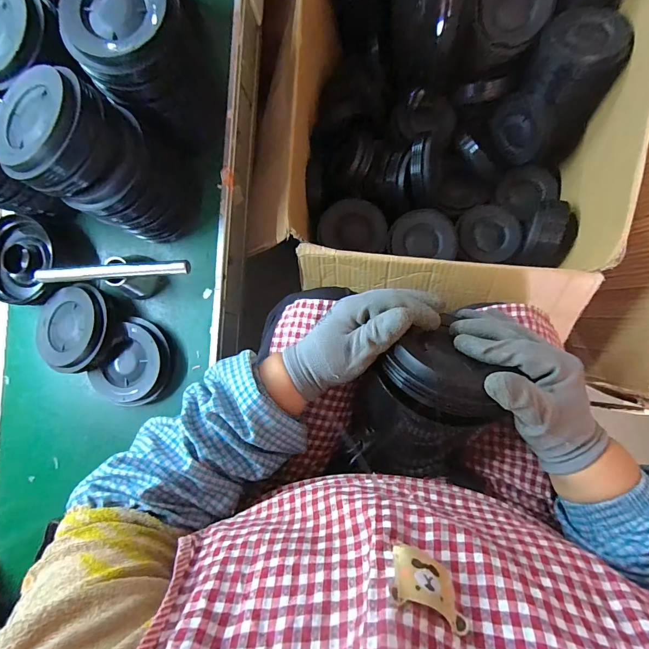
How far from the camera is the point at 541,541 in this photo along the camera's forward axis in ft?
0.765

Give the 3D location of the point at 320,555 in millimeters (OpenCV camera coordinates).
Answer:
(-2, 147, 224)

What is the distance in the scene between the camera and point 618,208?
1.594ft

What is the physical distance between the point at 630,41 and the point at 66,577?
908 mm

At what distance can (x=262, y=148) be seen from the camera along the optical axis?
719 millimetres

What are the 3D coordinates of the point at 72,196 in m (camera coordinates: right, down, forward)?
(-0.285, -0.144, 0.415)

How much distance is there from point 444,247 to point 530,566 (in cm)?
50.7

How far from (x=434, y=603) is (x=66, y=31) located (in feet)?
1.891

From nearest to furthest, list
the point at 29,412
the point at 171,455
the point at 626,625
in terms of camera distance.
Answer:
the point at 626,625 → the point at 171,455 → the point at 29,412

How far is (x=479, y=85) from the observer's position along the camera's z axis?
0.629m

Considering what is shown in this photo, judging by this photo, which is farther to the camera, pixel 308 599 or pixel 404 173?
pixel 404 173

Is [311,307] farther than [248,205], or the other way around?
[248,205]

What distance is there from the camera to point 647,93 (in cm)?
47.9

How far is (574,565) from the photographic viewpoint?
0.216m

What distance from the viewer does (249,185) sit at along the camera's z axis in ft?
2.199

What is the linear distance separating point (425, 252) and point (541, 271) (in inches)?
7.73

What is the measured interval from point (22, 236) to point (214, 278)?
0.944 ft

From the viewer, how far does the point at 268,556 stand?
22.6 centimetres

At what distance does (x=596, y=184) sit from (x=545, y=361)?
1.485 feet

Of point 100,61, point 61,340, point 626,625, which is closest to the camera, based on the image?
point 626,625

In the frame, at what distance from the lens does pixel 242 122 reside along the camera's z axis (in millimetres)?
638

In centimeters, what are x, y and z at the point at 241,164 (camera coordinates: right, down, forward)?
(-14.6, -27.9, 63.8)

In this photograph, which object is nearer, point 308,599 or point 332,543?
point 308,599
